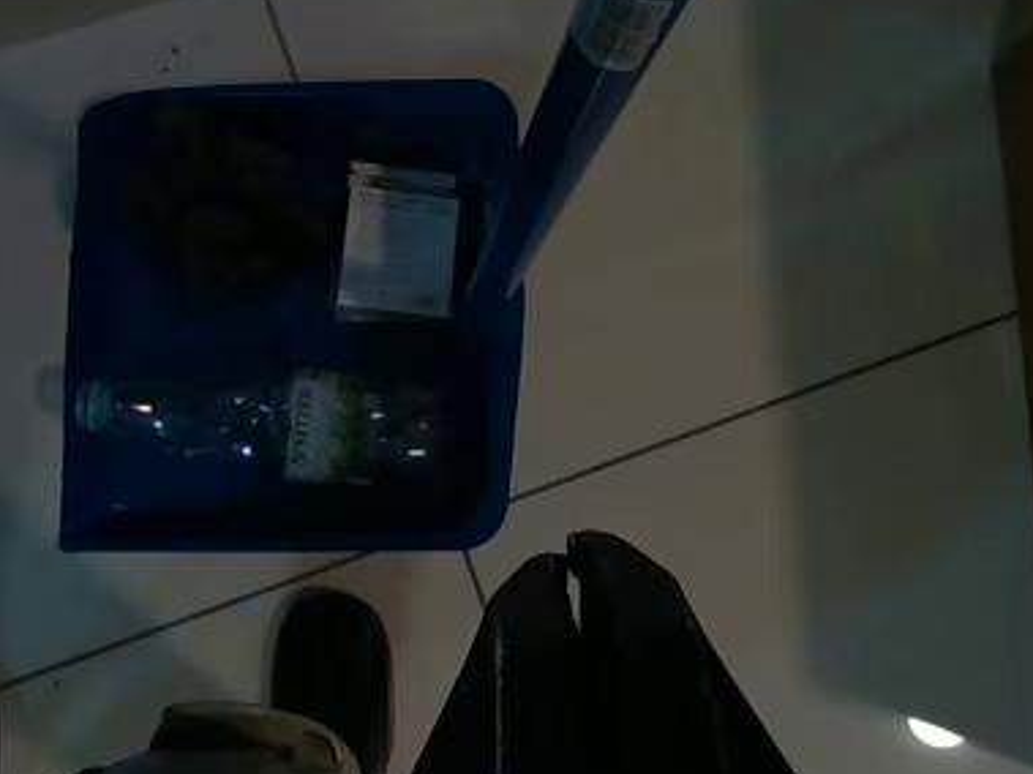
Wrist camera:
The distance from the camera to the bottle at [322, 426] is 23.8 inches.
